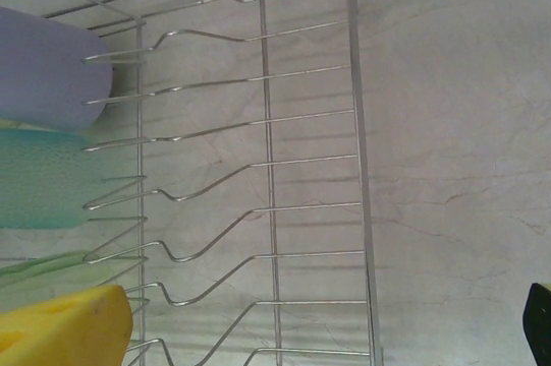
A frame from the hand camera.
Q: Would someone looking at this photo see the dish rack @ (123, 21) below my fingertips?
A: No.
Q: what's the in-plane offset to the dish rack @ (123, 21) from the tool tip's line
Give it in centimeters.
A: 18.0 cm to the left / 2.3 cm up.
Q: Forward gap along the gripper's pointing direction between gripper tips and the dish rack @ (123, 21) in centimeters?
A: ~30.3 cm.
